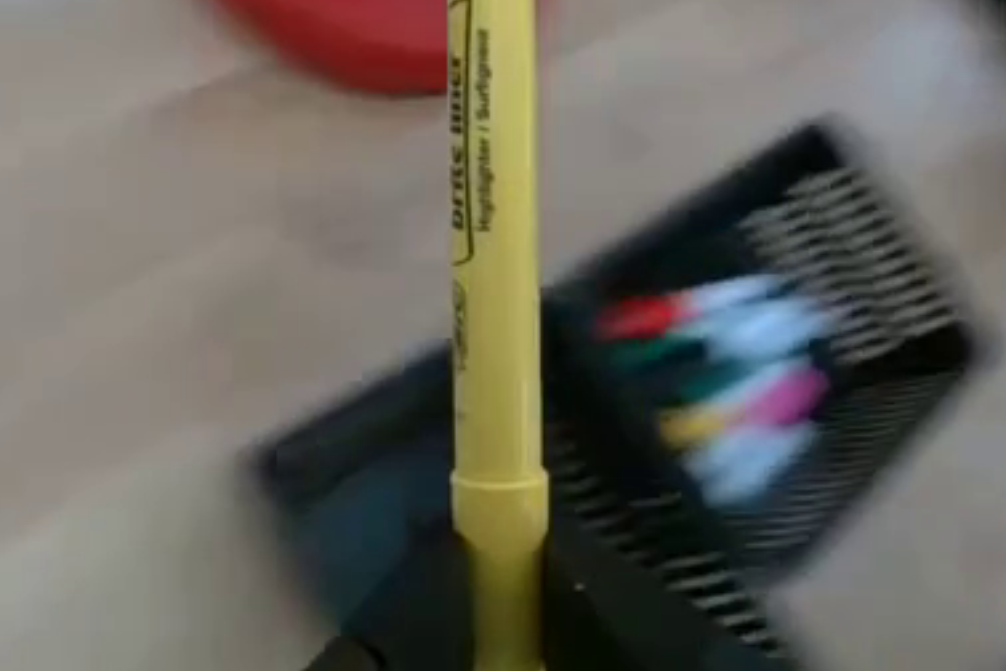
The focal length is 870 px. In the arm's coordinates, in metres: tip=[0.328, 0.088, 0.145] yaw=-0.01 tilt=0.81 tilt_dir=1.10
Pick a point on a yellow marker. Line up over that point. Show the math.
Yellow marker: at (496, 312)
Going straight down, the gripper lands at: (223, 644)
Error right in the picture ≈ -0.012 m (measured parallel to the ground, though from here the point appears right of the landing spot)
Error up in the picture ≈ 0.021 m
Picture right, in the arm's axes = (cos(yaw), sin(yaw)) = (cos(-0.01), sin(-0.01)) = (1.000, -0.010)
Picture up, in the arm's axes = (-sin(yaw), cos(yaw)) = (0.010, 1.000)
Move = error right · picture right + error up · picture up = -0.012 · (1.000, -0.010) + 0.021 · (0.010, 1.000) = (-0.012, 0.021) m
Target = tip + move = (0.328, 0.088) + (-0.012, 0.021) = (0.316, 0.109) m
Distance to move = √((-0.012)² + 0.021²) = 0.024 m
Already lined up (within 0.02 m)? 0.024 ≥ 0.02, so no
